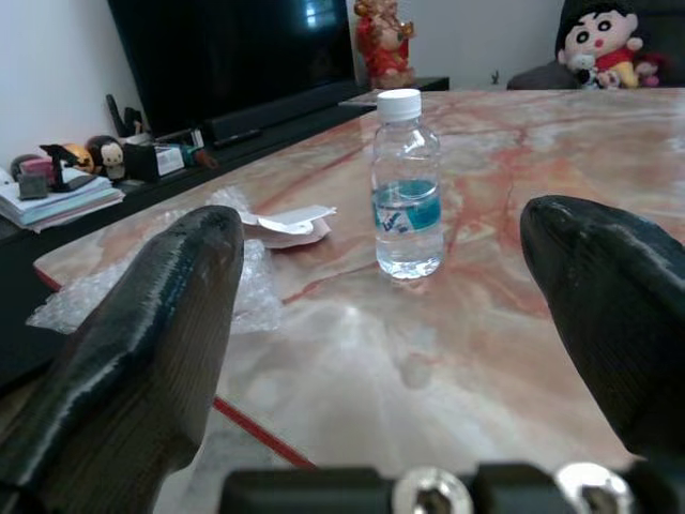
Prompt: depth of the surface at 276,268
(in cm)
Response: About 37.5 cm

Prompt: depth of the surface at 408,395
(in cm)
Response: About 23.4 cm

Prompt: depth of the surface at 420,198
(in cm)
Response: About 30.1 cm

